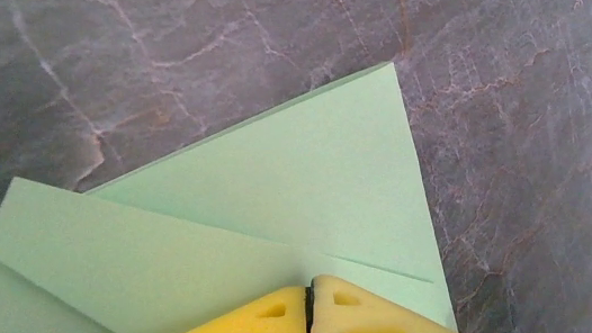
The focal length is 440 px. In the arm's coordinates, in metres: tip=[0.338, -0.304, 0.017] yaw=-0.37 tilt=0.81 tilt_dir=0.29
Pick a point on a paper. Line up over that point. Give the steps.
Paper: at (296, 185)
Where the gripper would land: (306, 298)
Error right in the image ≈ -0.003 m
Error up in the image ≈ 0.025 m
Image right, in the arm's axes = (cos(yaw), sin(yaw)) = (cos(-0.37), sin(-0.37)) = (0.932, -0.362)
Image up, in the arm's axes = (-sin(yaw), cos(yaw)) = (0.362, 0.932)
Move = error right × image right + error up × image up = -0.003 × (0.932, -0.362) + 0.025 × (0.362, 0.932) = (0.006, 0.024) m
Goal = tip + move = (0.338, -0.304) + (0.006, 0.024) = (0.344, -0.280) m
Length of the move = √(0.006² + 0.024²) = 0.025 m
Lined up before the move (within 0.02 m)? 0.025 ≥ 0.02, so no
